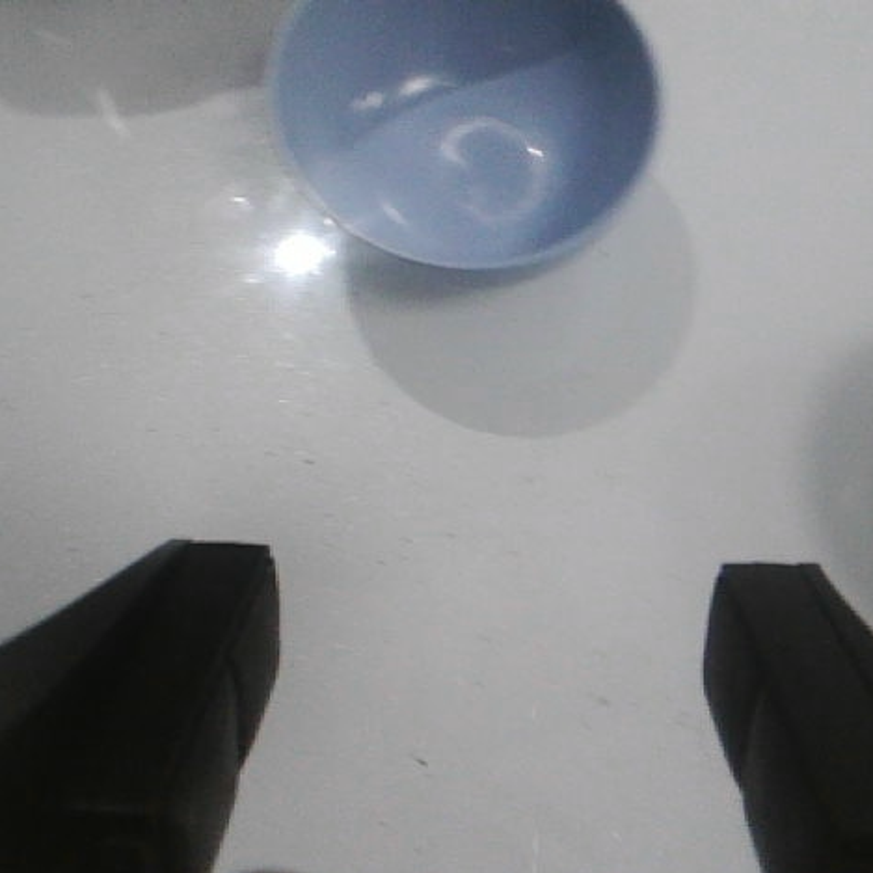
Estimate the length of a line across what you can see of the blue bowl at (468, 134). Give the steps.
Physical span: about 12.6 cm
Edges: (280, 134), (654, 134)
Span in the image = 654 - 280 = 374 px
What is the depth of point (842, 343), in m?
0.343
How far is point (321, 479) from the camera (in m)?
0.325
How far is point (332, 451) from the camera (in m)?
0.328
